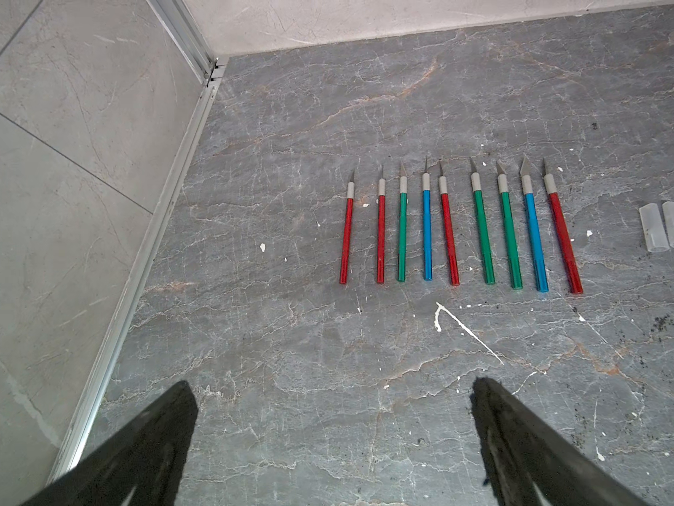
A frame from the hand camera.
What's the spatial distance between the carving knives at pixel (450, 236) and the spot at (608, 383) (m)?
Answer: 0.161 m
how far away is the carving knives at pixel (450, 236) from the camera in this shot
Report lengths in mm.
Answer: 288 mm
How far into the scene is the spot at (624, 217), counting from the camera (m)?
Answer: 0.268 m
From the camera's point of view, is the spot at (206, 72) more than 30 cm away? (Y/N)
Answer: Y
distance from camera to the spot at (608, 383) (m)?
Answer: 0.229 m
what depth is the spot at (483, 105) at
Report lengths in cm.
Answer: 34.0 cm
